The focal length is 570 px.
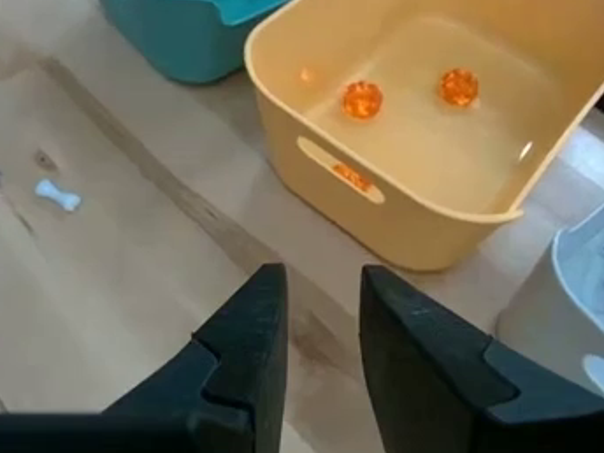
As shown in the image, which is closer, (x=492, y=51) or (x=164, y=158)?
(x=164, y=158)

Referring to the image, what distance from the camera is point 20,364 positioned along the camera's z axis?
254 millimetres

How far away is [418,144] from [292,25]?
103mm

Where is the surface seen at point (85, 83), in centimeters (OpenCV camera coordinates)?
(-13.2, -8.7, 33.9)

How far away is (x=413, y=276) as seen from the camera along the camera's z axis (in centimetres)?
29.2

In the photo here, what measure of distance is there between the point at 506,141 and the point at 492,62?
0.063 meters

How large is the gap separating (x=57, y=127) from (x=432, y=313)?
0.964 ft

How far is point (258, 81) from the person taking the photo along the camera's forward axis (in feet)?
0.797

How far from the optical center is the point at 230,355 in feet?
0.230

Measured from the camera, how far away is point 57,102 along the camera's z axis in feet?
1.083

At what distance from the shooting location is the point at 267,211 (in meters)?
0.304

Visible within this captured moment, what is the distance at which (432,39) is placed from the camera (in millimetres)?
372

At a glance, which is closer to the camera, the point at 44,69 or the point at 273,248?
the point at 273,248

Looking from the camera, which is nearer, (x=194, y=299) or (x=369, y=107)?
(x=194, y=299)

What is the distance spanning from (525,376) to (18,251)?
0.888 ft

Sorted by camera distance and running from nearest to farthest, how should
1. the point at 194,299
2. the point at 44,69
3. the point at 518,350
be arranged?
the point at 518,350
the point at 194,299
the point at 44,69

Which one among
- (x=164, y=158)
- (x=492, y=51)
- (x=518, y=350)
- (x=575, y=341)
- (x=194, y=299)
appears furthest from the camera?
(x=492, y=51)

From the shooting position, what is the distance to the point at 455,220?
219mm

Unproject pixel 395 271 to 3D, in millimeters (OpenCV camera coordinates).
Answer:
(47, 22, 292)

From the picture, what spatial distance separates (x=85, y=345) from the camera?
0.855 ft

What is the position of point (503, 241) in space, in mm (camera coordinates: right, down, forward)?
(107, 8, 308)

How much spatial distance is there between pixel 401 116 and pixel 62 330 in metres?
0.219

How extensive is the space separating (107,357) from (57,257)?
0.060 metres
